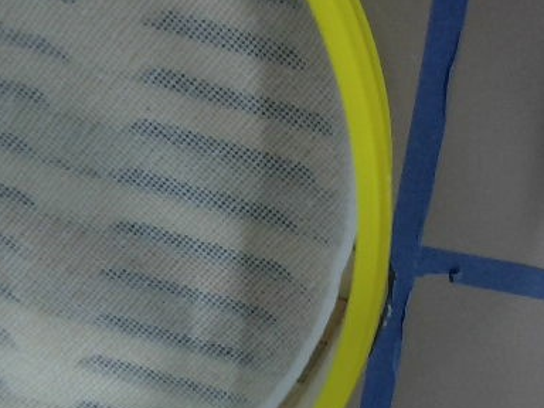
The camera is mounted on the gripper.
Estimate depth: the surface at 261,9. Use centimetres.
16.4 cm
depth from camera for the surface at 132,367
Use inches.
7.7 in
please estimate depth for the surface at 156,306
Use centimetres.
18.9 cm
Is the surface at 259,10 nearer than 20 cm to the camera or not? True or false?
true
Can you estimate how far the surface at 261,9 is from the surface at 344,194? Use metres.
0.051 m
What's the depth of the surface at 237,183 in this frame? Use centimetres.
17.7 cm
